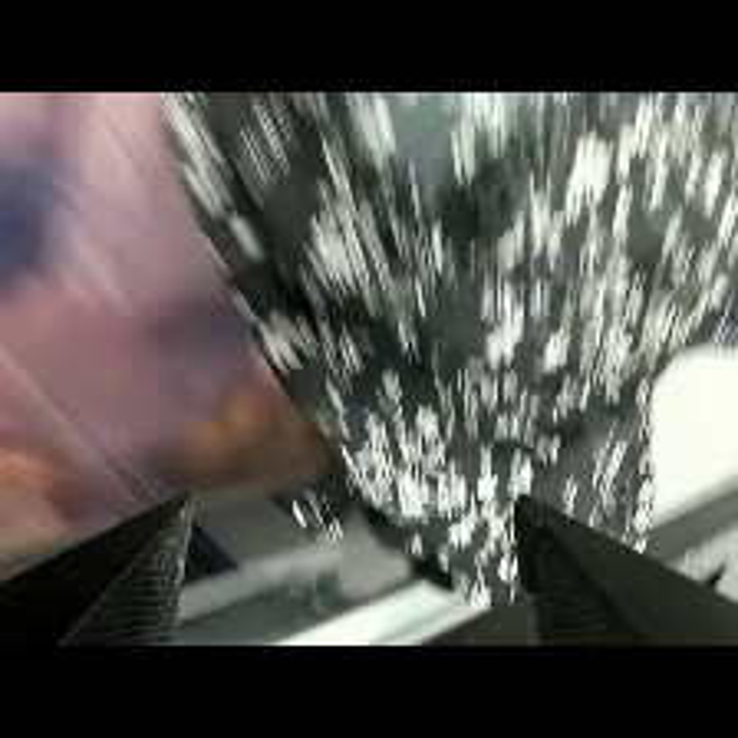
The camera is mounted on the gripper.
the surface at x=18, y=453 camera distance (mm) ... 194
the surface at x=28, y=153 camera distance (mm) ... 163
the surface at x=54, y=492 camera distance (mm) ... 206
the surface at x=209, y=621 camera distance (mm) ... 277
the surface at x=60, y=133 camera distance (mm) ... 165
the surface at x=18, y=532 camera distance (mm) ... 205
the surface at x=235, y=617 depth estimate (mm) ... 287
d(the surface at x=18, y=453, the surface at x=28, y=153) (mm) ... 73
